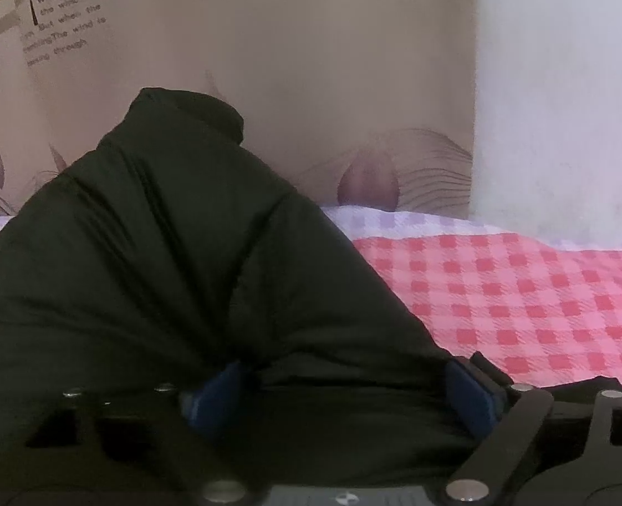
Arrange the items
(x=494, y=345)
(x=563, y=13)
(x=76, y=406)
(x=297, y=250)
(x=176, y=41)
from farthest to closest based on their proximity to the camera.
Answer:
(x=176, y=41), (x=563, y=13), (x=494, y=345), (x=297, y=250), (x=76, y=406)

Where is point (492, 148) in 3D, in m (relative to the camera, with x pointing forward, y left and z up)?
(0.279, -0.133, 0.078)

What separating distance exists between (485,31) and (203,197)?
0.230 metres

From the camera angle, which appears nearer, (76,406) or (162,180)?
(76,406)

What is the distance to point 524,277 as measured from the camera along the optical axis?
218 mm

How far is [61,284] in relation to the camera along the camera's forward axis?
122 millimetres

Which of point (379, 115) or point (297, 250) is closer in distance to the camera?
point (297, 250)

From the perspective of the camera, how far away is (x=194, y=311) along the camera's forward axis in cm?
13.7

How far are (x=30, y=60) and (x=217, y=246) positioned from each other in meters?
0.425

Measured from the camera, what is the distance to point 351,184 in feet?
1.070

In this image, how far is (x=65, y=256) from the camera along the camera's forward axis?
0.412 ft

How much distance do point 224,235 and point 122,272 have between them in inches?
1.49

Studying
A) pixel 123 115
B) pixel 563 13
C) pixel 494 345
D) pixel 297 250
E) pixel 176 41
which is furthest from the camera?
pixel 123 115

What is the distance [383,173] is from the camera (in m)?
0.314

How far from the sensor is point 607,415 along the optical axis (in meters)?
0.066

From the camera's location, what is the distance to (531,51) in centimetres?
23.7

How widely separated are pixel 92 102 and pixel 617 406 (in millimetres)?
476

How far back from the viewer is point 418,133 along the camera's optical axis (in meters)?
0.290

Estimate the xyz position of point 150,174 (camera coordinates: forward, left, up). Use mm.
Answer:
(139, 58, 28)

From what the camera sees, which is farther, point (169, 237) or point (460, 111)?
point (460, 111)

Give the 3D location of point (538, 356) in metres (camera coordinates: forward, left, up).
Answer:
(0.165, -0.103, -0.047)

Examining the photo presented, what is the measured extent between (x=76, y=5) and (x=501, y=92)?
15.96 inches

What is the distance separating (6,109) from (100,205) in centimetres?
53.5
